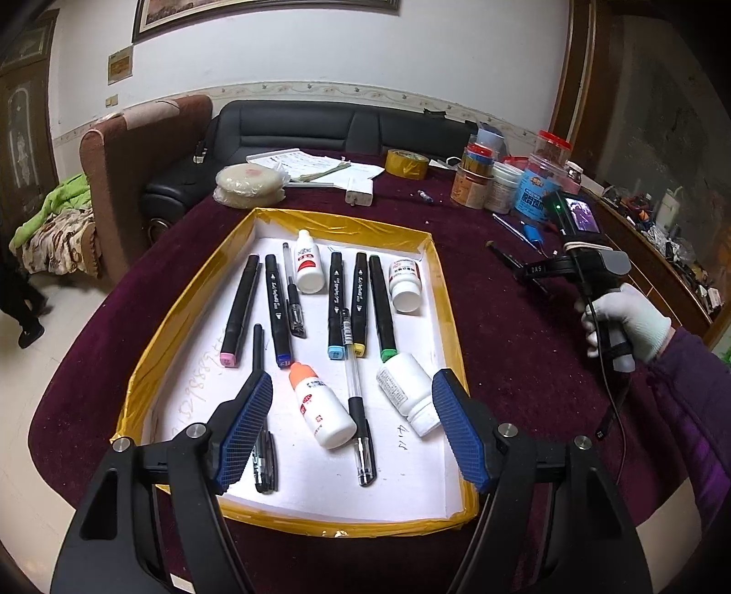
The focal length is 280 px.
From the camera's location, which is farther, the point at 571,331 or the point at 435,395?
the point at 571,331

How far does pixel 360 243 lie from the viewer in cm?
35.6

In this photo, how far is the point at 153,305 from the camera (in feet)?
0.792

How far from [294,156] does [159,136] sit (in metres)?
1.005

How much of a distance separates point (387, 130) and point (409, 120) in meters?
0.155

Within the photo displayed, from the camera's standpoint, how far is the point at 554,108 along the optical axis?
110.9 centimetres

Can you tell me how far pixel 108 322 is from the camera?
0.698 feet

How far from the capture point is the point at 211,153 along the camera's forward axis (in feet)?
4.402

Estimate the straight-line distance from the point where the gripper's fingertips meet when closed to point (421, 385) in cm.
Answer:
7.9

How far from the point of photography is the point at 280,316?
0.242 meters

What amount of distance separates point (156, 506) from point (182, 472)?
2.2 centimetres

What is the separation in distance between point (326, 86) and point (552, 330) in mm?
1779

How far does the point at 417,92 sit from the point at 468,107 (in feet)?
1.128

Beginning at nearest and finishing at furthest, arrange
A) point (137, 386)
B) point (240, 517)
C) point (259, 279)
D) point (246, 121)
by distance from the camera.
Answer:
1. point (240, 517)
2. point (137, 386)
3. point (259, 279)
4. point (246, 121)

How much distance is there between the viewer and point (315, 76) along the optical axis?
52.23 inches

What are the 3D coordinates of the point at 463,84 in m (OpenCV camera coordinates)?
(0.704, -1.362, 1.291)

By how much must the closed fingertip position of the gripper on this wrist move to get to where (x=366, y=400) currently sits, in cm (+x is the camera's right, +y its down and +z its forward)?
(1.2, 4.2, 7.8)

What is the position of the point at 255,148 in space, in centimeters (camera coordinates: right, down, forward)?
(-54.0, -85.3, 135.7)

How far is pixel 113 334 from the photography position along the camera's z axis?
20.4 centimetres

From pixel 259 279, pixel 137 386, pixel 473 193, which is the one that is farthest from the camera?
pixel 473 193

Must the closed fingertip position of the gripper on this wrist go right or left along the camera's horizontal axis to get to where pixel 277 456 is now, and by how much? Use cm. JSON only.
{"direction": "left", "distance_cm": 5.0}

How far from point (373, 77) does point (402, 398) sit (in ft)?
5.995

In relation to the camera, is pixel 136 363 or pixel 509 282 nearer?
pixel 136 363

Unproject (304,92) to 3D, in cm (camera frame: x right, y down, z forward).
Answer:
(-28.9, -129.5, 139.3)

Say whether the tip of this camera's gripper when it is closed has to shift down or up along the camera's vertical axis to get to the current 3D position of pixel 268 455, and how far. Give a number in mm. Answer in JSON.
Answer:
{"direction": "down", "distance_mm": 67}

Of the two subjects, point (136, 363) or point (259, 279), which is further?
point (259, 279)

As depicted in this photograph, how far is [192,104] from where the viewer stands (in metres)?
1.168
